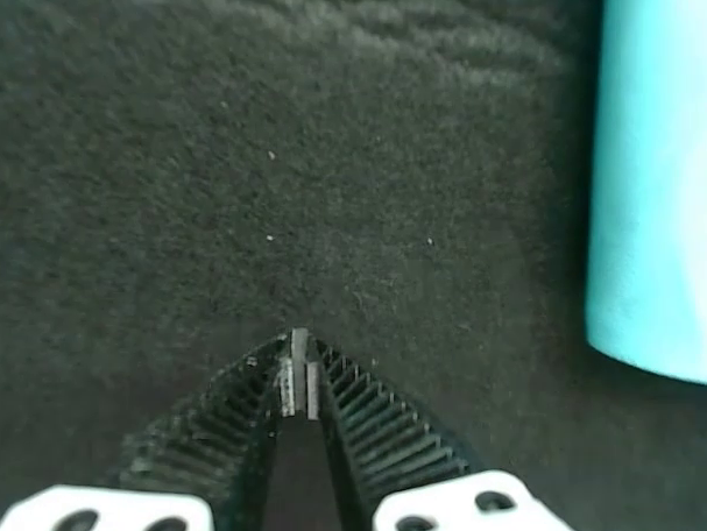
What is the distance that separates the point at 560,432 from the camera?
6.02 inches

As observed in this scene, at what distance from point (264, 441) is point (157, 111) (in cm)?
8.1

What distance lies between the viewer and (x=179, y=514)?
2.75 inches

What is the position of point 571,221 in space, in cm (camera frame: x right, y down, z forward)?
(5.7, -1.2, 14.0)

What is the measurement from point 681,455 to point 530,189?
0.09 meters

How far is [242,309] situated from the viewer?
0.14m

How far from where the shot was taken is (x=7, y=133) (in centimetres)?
12.7

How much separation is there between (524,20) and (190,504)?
0.410 feet

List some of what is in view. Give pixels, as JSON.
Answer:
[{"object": "cyan shirt", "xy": [663, 178]}]

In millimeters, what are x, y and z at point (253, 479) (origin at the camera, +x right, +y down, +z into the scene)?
(-17, 37, 93)

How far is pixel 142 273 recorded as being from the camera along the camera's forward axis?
135 millimetres

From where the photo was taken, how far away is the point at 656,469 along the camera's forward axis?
0.16 metres

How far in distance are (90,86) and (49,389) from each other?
0.260 ft

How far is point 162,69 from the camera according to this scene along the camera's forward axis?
4.88 inches

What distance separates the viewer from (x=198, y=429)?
0.09m
